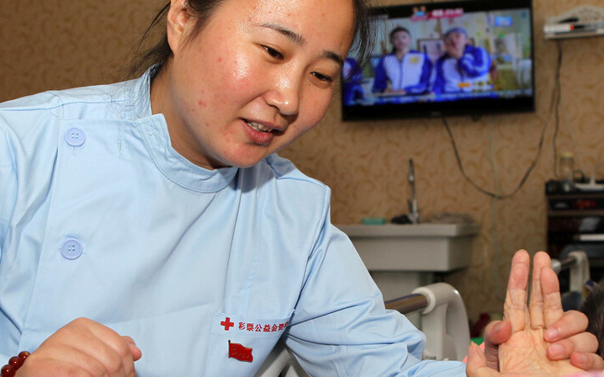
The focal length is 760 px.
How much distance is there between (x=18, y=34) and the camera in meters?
5.50

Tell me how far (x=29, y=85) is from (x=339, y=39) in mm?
4808

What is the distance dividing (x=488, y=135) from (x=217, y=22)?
3604 millimetres

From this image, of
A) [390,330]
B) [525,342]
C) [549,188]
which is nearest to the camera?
[525,342]

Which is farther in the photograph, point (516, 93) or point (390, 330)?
point (516, 93)

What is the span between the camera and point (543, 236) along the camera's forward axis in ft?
14.4

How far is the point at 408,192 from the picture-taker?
467cm

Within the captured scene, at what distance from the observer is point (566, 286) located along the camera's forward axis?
367 centimetres

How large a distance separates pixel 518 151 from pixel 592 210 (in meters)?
0.76

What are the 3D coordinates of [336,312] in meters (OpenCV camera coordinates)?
(0.05, 0.20, 1.22)

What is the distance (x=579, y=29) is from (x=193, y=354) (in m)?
3.55

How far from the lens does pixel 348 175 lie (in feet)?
15.8

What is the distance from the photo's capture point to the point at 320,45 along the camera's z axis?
109cm

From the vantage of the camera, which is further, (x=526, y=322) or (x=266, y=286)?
(x=266, y=286)

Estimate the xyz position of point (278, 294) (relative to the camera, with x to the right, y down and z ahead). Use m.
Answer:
(-0.04, 0.17, 1.20)

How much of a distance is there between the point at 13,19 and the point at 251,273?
4874 mm

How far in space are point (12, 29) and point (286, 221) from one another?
483 cm

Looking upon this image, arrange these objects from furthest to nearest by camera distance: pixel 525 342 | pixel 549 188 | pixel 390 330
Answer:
pixel 549 188 > pixel 390 330 > pixel 525 342

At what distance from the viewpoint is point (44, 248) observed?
3.44 feet

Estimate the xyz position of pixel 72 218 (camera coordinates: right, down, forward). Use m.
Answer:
(-0.31, 0.04, 1.08)

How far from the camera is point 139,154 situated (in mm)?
1160

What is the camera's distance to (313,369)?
4.10 ft

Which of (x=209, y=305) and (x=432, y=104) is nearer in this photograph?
(x=209, y=305)
